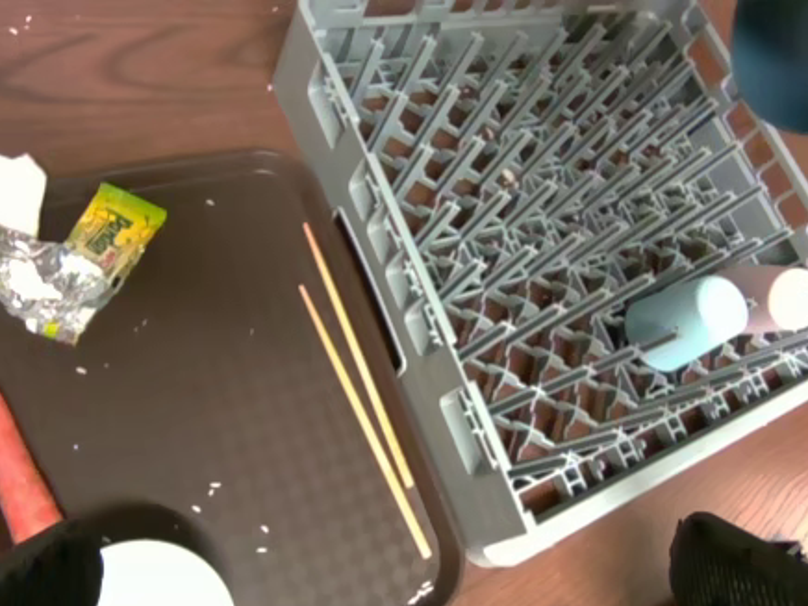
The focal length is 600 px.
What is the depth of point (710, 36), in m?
0.676
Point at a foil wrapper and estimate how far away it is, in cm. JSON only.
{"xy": [67, 260], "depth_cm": 43.5}
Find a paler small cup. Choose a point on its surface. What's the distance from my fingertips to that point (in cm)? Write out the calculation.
Where the fingertips would meet: pixel (380, 547), depth: about 9.5 cm
Paler small cup: pixel (792, 295), depth: about 49.1 cm
Forward = object depth - fingertip depth = 49.1 - 9.5 = 39.6 cm
Right of the fingertips: about 33.5 cm
Down from the fingertips: about -6.6 cm
Total distance = sqrt(forward^2 + right^2 + down^2) = sqrt(39.6^2 + 33.5^2 + (-6.6)^2) = 52.3 cm
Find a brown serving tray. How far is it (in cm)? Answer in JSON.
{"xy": [215, 353], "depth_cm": 46.4}
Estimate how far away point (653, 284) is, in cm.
62.9
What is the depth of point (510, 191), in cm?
60.3
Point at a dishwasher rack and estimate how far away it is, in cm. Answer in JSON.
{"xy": [568, 204], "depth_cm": 61.8}
